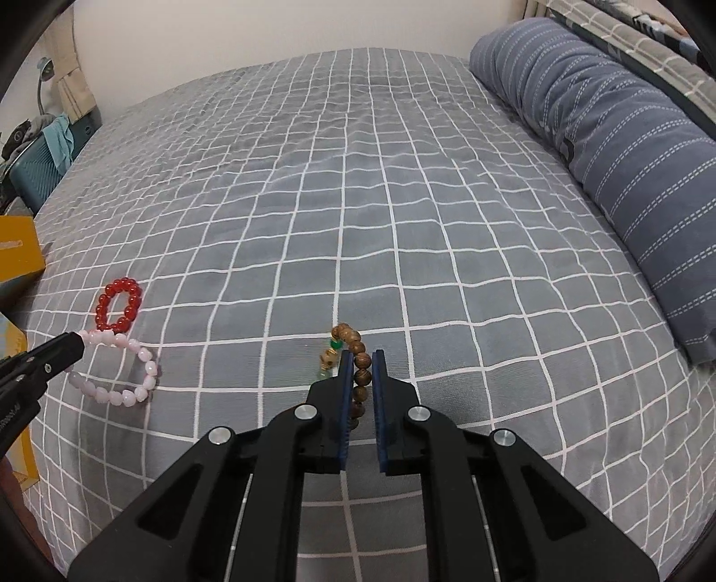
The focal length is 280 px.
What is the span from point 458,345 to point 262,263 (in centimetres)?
17.3

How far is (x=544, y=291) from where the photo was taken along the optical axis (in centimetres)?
20.3

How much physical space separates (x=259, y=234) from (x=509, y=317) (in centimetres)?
23.4

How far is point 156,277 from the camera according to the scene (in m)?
0.220

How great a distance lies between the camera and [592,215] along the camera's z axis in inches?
10.97

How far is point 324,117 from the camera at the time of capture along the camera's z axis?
42.6 cm

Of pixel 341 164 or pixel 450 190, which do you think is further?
pixel 341 164

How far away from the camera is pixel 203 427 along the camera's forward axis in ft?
0.472

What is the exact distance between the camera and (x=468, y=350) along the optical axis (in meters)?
0.177

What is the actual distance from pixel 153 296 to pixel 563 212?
475 millimetres

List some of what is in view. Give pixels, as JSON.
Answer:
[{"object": "ring", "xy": [117, 374]}, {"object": "teal case", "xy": [36, 175]}]

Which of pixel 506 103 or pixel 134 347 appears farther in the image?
pixel 506 103

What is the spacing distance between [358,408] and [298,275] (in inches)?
5.23

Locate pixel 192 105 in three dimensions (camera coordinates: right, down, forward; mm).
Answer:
(-489, -525, 528)

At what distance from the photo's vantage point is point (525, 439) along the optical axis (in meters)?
0.137

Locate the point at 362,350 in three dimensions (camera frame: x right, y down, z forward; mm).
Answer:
(-2, 28, 129)

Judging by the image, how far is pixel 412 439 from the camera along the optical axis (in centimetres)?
6.5
